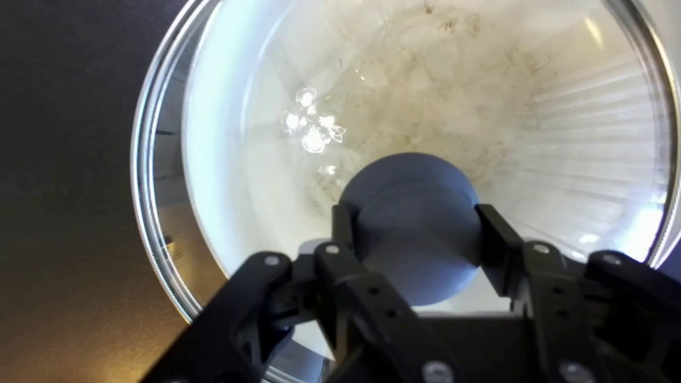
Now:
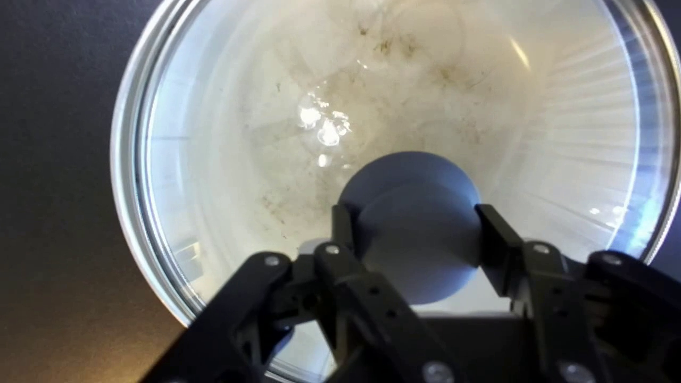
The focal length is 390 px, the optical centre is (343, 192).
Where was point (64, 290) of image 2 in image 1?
[127, 256]
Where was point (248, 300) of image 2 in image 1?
on the gripper
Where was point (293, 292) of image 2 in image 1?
on the gripper
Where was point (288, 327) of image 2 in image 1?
on the gripper
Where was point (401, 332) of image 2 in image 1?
on the gripper
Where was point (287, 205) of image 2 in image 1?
hidden
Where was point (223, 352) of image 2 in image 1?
on the gripper
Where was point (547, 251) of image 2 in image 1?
on the gripper
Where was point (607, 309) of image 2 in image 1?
on the gripper
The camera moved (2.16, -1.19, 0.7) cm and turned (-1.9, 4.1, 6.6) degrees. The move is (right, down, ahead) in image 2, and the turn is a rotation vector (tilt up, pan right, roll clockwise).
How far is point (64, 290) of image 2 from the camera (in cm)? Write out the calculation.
In image 1: (127, 256)
Lens distortion: small
With the camera's turn undone = (127, 256) rotated by (1.9, -4.1, -6.6) degrees = (99, 272)
Parallax in x = 99 − 64 = 35 px
Pixels from centre = 99 − 343 = -244 px
Depth = (focal length × move right − pixels from centre × move ahead) / parallax = (390 × 2.16 − (-244) × 0.7) / 35 = (842.4 − (-170.8)) / 35 = 1013.2 / 35 = 28.9 cm
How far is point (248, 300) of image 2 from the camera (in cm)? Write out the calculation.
In image 1: it moves with the camera, so can't triangulate
Depth by eye ≈ 9.8 cm
